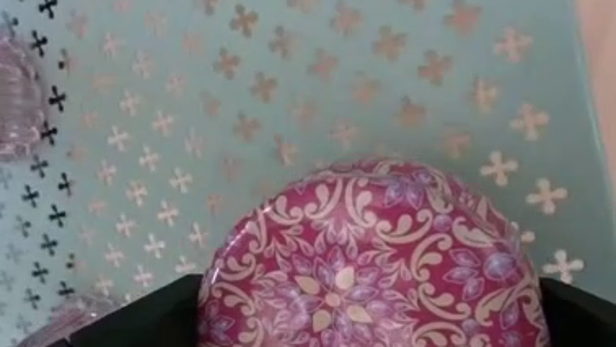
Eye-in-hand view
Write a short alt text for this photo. A shiny, ornately patterned round object sits between dark gripper fingers above a pale surface with metallic shapes.
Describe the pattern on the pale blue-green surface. It is covered in rows of small, shiny four-petaled or cross-like shapes.
Could you work out the distance between the surface at 608,61 and the pink patterned holder at 374,321? 19.3 centimetres
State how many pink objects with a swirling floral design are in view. One
